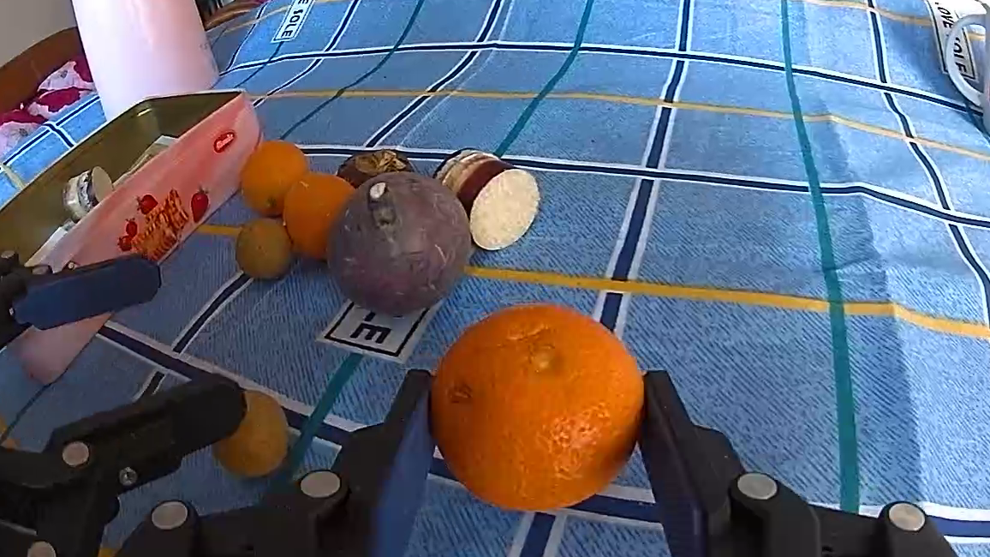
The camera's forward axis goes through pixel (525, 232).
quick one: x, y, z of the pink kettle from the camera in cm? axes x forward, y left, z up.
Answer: (34.8, 36.8, 22.2)
